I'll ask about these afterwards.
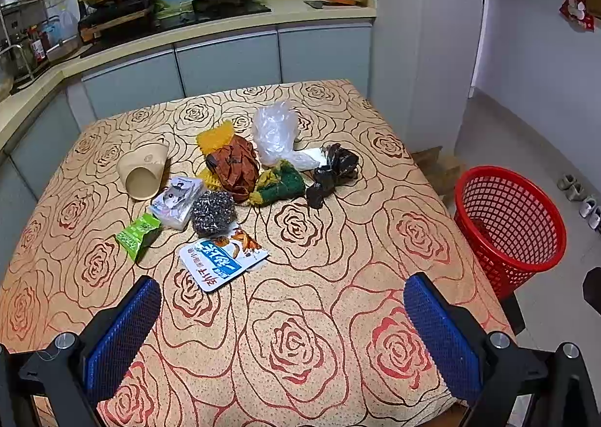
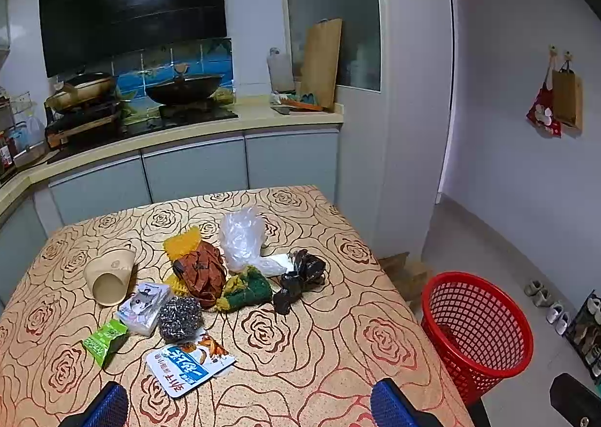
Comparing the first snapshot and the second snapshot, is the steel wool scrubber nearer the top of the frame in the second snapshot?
no

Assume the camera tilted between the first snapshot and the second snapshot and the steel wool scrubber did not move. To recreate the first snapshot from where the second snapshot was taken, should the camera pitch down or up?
down

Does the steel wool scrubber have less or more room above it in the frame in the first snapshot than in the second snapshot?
less

